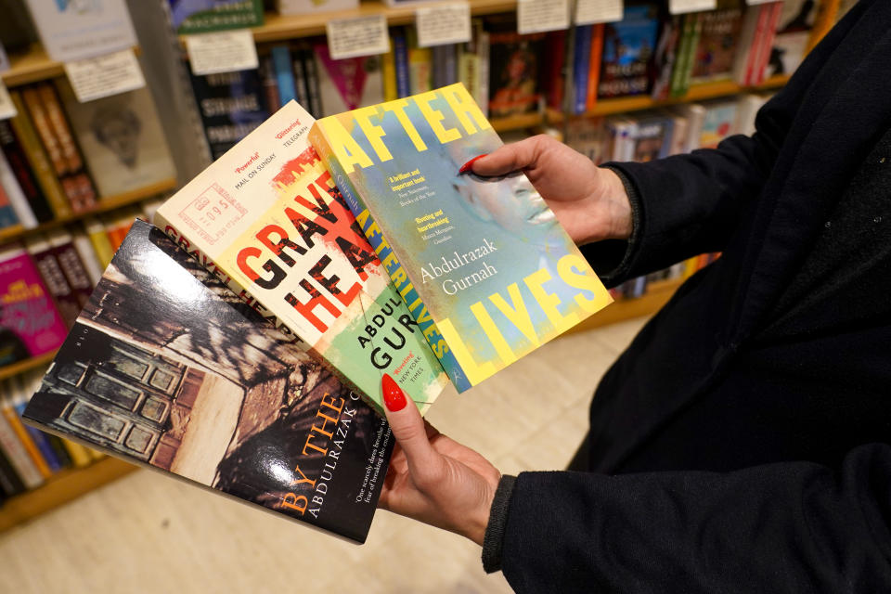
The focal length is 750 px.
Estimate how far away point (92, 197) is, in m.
0.981
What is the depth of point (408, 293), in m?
0.535
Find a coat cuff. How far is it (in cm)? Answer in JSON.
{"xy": [617, 250], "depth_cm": 65.4}
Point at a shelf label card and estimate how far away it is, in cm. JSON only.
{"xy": [105, 75], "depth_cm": 86.0}
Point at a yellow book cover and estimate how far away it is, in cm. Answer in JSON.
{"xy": [458, 231], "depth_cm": 55.3}
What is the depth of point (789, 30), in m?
1.217
